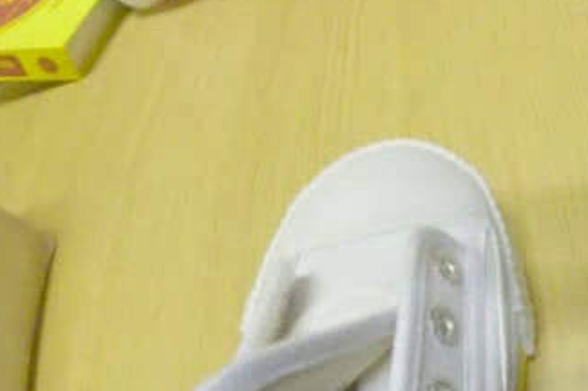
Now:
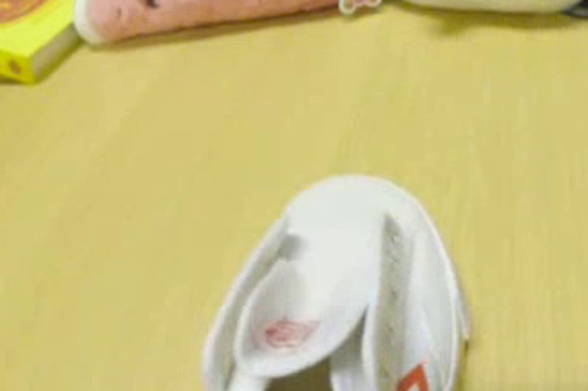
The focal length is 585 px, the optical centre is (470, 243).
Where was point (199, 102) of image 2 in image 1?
[356, 32]
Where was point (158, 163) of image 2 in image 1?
[349, 127]
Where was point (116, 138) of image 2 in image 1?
[250, 107]
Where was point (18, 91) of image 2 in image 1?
[63, 92]
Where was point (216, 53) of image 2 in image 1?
out of view
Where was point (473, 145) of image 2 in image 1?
out of view
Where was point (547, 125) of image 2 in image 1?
out of view
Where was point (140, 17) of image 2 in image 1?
out of view
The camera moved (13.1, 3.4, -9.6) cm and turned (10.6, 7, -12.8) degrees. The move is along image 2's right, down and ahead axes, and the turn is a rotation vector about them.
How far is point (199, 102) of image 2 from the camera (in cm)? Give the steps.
Match in image 1: (356, 32)
Lens distortion: too large to triangulate
Depth ≈ 39.1 cm
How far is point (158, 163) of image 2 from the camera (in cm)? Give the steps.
Match in image 1: (349, 127)
Lens distortion: too large to triangulate
Depth ≈ 33.8 cm
